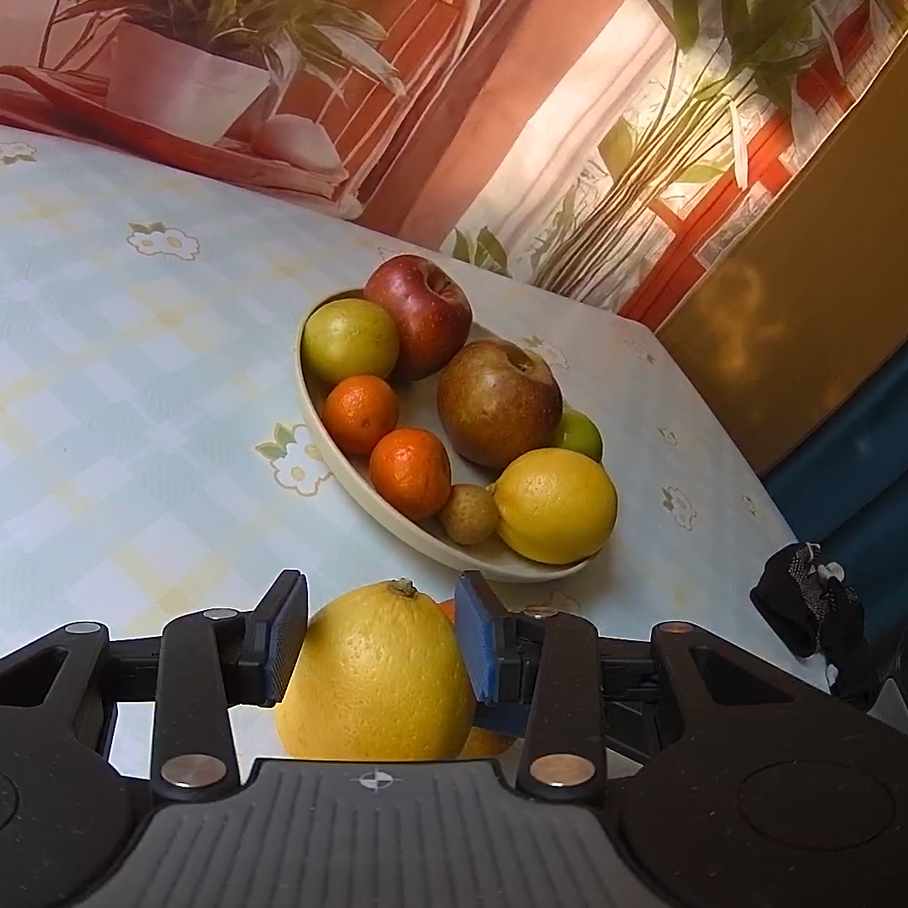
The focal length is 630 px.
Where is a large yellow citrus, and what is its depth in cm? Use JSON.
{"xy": [555, 497], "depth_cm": 27.8}
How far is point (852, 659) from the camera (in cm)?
38.4
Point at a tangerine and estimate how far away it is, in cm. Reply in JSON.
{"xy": [411, 463], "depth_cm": 26.2}
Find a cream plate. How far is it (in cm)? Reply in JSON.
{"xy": [420, 398], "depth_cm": 35.1}
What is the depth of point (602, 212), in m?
0.671
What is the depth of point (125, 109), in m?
0.455
